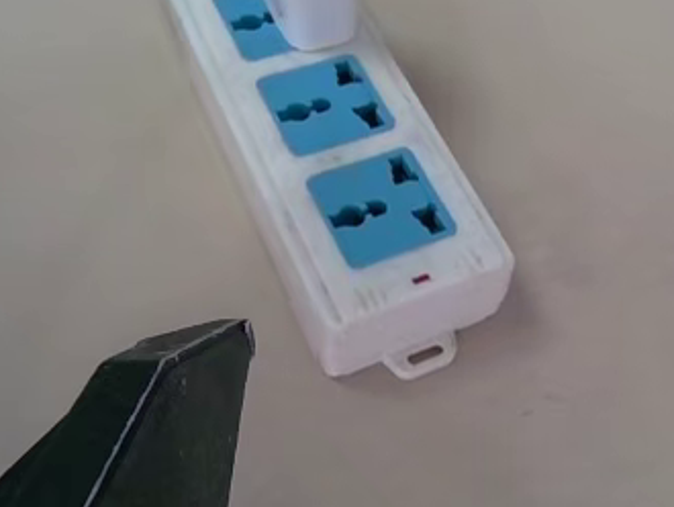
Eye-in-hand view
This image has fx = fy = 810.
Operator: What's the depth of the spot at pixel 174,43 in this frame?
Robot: It's 29.7 centimetres away.
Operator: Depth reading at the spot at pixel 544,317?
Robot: 24.2 centimetres.
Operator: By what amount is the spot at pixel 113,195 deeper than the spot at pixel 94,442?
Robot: That's about 19.6 centimetres.
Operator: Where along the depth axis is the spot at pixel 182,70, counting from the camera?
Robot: 29.1 centimetres.
